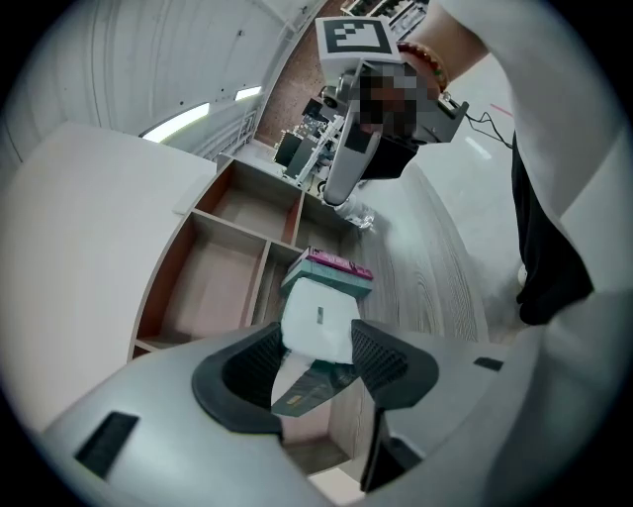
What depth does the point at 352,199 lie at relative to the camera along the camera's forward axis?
507 mm

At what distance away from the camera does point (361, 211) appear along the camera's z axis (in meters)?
0.530

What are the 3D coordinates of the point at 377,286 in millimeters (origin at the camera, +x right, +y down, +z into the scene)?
(193, 115, 446)

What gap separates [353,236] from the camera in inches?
25.18

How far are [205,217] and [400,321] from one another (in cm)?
56.0

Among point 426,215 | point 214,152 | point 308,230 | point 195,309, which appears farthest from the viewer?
point 214,152

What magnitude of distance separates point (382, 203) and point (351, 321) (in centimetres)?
55.9

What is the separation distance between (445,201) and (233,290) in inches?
25.67

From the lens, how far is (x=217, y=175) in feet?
1.215

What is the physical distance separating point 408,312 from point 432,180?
1.314ft

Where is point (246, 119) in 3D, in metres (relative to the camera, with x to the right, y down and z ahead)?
(-2.077, -3.917, 3.360)

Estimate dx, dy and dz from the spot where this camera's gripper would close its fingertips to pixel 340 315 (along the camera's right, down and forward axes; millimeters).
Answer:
(10, -5, -4)

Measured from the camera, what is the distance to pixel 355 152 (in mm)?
120

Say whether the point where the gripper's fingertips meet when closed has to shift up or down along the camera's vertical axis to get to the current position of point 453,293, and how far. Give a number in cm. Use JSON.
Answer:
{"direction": "down", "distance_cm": 4.2}

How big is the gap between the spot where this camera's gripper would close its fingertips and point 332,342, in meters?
0.021

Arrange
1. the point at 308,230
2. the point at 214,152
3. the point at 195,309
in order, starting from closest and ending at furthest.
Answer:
the point at 195,309 → the point at 308,230 → the point at 214,152

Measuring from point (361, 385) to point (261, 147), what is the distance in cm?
599.0

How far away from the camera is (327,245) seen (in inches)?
26.69

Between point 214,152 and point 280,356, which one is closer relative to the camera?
point 280,356

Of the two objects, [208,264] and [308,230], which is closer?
[208,264]

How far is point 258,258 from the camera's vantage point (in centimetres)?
44.0

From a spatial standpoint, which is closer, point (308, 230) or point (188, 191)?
point (188, 191)

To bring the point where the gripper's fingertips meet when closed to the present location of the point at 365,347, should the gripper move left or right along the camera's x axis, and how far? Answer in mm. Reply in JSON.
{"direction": "right", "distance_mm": 21}

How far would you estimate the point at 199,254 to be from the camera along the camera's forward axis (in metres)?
0.379

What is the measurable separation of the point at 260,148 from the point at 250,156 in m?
0.750

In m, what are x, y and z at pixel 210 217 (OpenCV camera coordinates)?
(-0.260, -0.081, 0.316)

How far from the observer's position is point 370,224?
566mm
